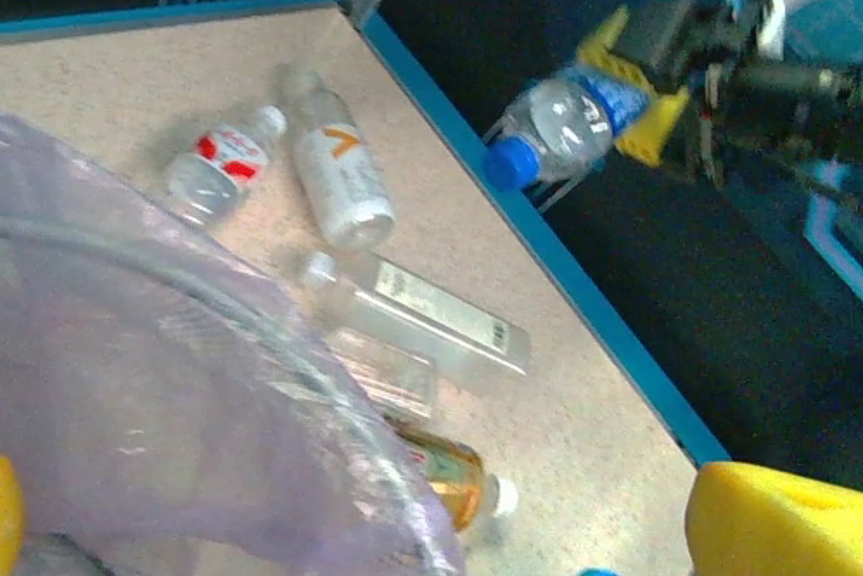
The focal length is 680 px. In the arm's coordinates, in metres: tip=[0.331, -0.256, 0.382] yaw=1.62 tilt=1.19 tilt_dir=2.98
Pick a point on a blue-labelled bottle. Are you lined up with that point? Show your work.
Blue-labelled bottle: pixel (559, 128)
Where the gripper would land if lowered vertically: below the image
Offset right in the image ≈ 0.193 m
Offset up in the image ≈ 0.279 m
Image right, in the arm's axes = (cos(yaw), sin(yaw)) = (cos(1.62), sin(1.62)) = (-0.049, 0.999)
Image up, in the arm's axes = (-sin(yaw), cos(yaw)) = (-0.999, -0.049)
Move = offset right × image right + offset up × image up = 0.193 × (-0.049, 0.999) + 0.279 × (-0.999, -0.049) = (-0.288, 0.179) m
Target = tip + move = (0.331, -0.256) + (-0.288, 0.179) = (0.043, -0.077) m
Distance to move = √((-0.288)² + 0.179²) = 0.339 m
Lined up (within 0.02 m)? 0.339 ≥ 0.02, so no
